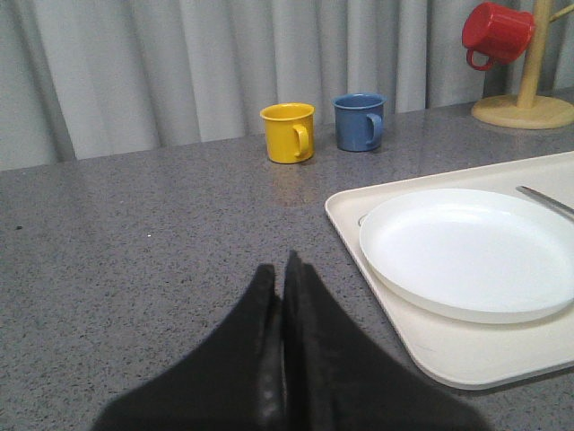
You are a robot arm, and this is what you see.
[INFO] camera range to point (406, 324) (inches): 12.8
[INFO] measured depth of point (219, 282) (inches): 15.5
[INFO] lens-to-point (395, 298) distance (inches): 13.9
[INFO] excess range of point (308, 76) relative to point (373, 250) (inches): 13.2
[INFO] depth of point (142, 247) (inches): 18.1
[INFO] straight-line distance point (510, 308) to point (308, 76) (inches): 20.4
